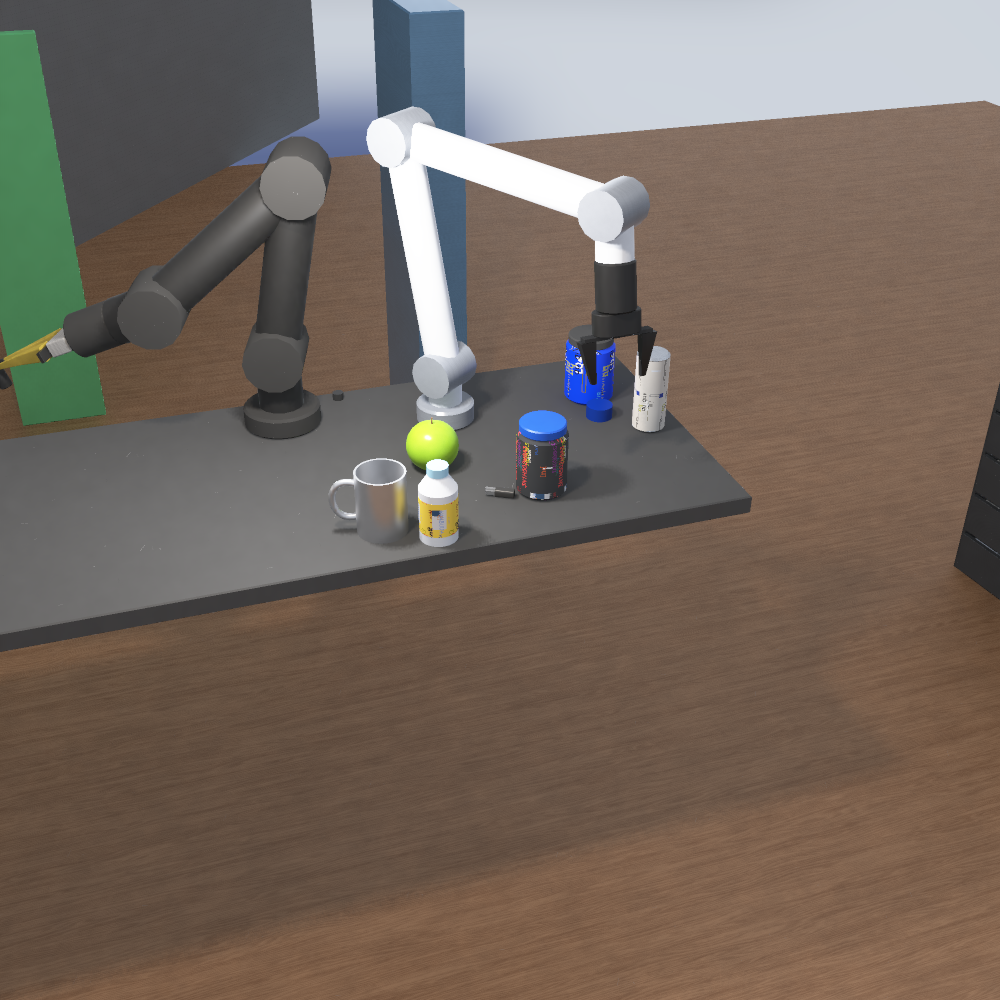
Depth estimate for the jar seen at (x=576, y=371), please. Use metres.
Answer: Around 2.01 m.
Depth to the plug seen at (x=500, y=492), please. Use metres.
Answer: Around 1.78 m.
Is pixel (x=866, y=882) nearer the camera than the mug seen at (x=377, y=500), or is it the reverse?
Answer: The mug seen at (x=377, y=500).
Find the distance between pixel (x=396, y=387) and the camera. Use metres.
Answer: Around 2.09 m.
